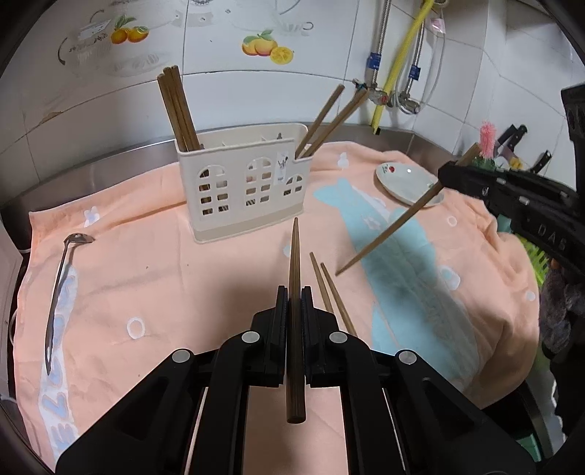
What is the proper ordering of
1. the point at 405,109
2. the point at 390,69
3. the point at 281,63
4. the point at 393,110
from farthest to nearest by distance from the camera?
the point at 393,110, the point at 405,109, the point at 390,69, the point at 281,63

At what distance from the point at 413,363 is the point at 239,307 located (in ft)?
0.714

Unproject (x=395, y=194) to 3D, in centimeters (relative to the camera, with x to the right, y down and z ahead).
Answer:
(22.0, -9.1, 45.5)

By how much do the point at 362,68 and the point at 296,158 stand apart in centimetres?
32.5

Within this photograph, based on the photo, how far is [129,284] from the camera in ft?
0.764

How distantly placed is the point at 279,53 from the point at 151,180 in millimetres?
316

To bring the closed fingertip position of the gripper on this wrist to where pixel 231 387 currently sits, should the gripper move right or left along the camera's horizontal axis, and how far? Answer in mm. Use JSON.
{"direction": "left", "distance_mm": 18}

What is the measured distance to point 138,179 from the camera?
30.8 cm

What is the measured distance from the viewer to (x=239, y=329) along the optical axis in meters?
0.228

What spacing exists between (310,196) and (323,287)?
208mm

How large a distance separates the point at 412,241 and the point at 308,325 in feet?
1.175

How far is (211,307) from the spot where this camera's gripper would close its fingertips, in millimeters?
154

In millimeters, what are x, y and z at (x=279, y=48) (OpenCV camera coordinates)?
(-26, -335, 299)

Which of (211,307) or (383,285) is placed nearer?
(211,307)

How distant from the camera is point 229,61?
28.2 cm

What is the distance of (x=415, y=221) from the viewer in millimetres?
421

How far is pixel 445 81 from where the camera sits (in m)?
0.423

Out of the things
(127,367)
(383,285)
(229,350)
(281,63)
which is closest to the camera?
(229,350)

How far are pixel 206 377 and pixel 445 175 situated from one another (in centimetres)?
18.1

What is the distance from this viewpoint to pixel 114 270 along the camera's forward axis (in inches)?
9.44

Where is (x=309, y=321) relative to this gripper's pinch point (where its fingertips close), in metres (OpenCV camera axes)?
(0.006, 0.000, -0.042)

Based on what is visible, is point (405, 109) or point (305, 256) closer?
point (305, 256)

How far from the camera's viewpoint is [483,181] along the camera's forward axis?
10.5 cm

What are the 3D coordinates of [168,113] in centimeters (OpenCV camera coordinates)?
(-11.8, -11.6, 16.5)

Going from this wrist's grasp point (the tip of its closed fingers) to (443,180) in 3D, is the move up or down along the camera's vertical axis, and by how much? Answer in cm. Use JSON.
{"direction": "up", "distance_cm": 7.5}

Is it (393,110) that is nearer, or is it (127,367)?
(127,367)

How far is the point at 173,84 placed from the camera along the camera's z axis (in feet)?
0.462
